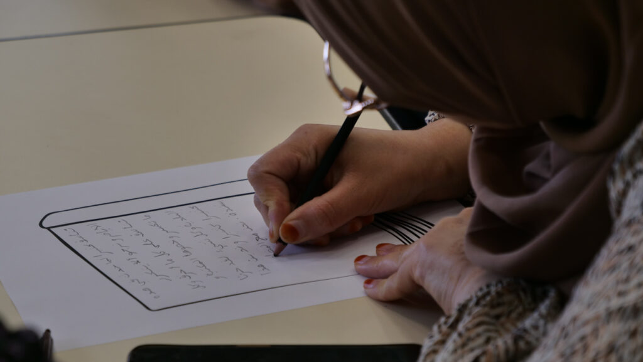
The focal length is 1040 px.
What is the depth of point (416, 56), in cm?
55.7
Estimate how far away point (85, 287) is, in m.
0.72
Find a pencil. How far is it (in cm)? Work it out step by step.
Location: (325, 164)
Opposite edges: (274, 255), (365, 85)
Size in pixels = √((365 - 274)² + (255 - 85)²) = 193 px
True size ≈ 14.9 cm
Depth = focal length × true size / size in pixels = 1040 × 14.9 / 193 = 80.3 cm
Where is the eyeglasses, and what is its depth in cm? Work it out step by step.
Location: (346, 98)
Opposite edges: (323, 43), (365, 108)
Size in pixels = √((365 - 323)² + (108 - 43)²) = 77 px
True size ≈ 5.0 cm
Depth = focal length × true size / size in pixels = 1040 × 5.0 / 77 = 67.5 cm
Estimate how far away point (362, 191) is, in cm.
79.0
